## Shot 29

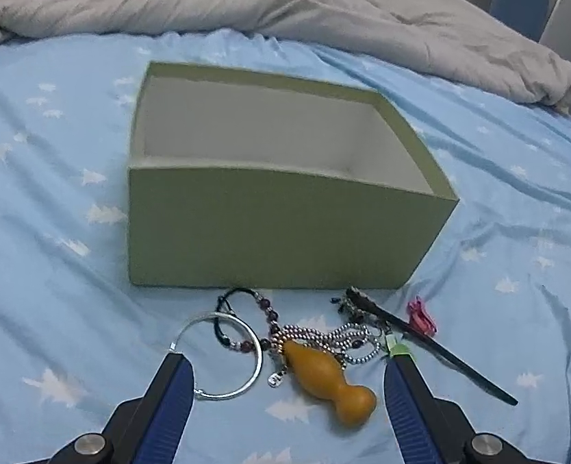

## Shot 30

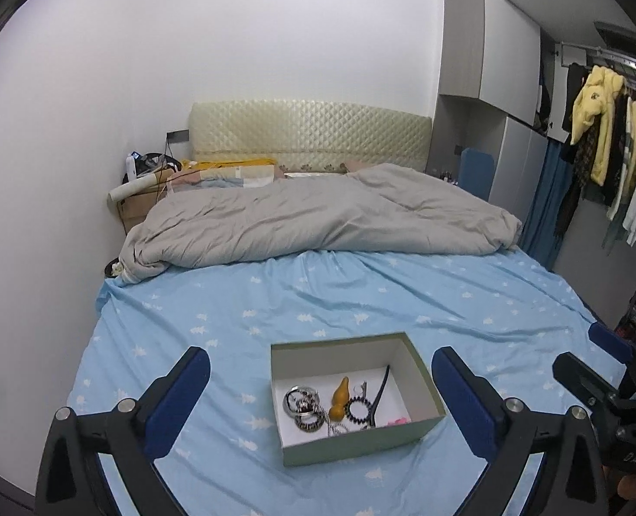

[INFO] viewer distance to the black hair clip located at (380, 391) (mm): 447
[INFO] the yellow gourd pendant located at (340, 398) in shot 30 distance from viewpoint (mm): 422
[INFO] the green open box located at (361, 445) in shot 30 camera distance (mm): 312
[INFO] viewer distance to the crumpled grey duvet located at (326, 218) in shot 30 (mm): 870
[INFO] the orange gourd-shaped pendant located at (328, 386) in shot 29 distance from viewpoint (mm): 261
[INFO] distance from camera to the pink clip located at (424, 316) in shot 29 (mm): 338
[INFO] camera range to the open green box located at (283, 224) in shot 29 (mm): 297
